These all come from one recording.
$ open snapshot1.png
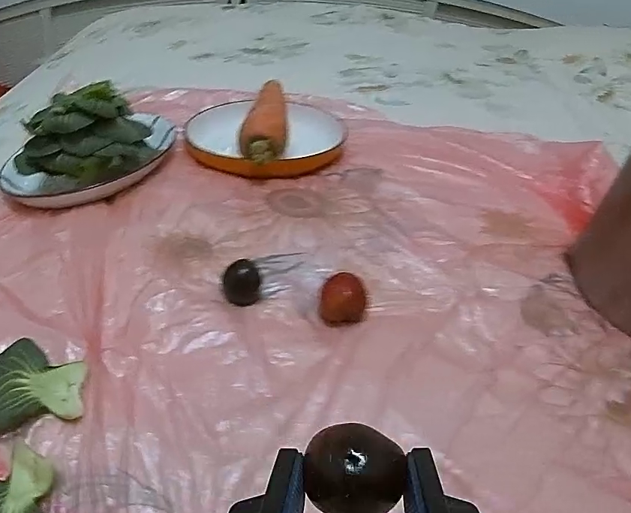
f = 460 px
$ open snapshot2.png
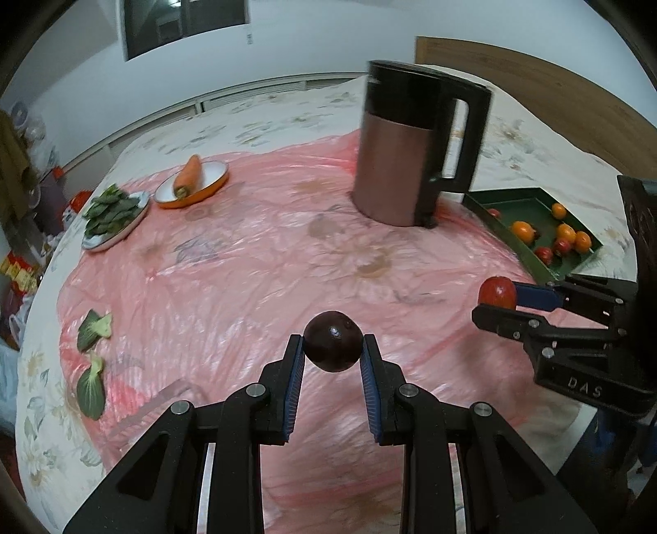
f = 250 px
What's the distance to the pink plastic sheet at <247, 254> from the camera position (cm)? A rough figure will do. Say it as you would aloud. Thirty-one centimetres.
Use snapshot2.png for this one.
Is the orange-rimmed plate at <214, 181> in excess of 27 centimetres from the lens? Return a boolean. True
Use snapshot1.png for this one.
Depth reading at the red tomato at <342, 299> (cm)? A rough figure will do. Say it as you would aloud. Twenty-nine centimetres.
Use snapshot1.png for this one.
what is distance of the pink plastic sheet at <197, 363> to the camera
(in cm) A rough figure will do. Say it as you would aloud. Twenty-six centimetres.
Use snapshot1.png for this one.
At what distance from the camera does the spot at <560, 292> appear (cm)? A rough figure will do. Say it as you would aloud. Thirty-four centimetres.
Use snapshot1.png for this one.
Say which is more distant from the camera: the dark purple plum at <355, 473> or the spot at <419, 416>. The spot at <419, 416>.
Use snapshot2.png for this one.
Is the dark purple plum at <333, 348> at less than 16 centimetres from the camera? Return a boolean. True
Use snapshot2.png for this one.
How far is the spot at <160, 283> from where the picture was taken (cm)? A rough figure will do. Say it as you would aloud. Twenty-eight centimetres.
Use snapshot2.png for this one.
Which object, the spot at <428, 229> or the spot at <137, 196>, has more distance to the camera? The spot at <137, 196>.
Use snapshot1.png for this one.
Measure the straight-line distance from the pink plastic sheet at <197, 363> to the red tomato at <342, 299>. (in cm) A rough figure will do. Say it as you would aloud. Ten centimetres.
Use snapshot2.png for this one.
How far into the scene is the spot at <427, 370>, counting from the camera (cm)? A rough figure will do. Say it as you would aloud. Nineteen centimetres.
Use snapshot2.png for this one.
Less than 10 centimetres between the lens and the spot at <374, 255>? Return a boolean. False
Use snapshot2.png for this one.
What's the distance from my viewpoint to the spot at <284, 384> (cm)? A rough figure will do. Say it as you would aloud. Eight centimetres.
